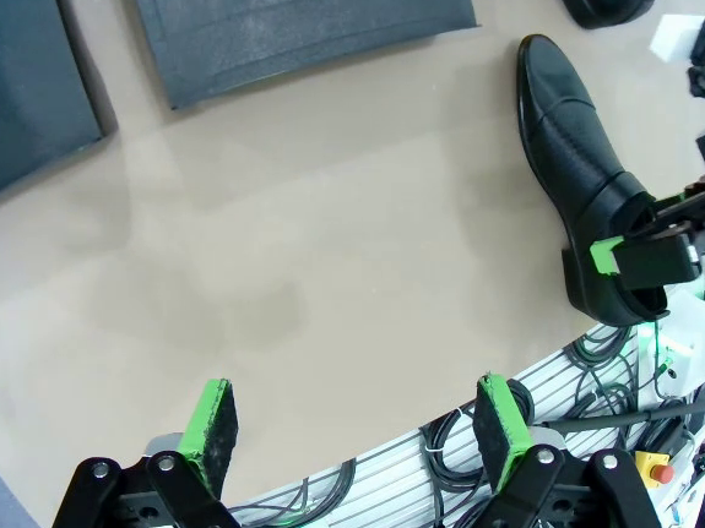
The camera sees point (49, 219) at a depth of 271 millimeters.
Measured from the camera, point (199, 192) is 301 millimeters away.
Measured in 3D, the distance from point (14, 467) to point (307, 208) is 357 millimeters.
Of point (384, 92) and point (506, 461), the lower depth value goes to point (506, 461).
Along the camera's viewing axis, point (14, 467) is 286 millimeters out.
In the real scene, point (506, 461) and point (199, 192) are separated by 270 millimeters, point to point.
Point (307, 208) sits 325 millimeters from the camera.
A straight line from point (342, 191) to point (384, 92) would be 85 millimeters long.
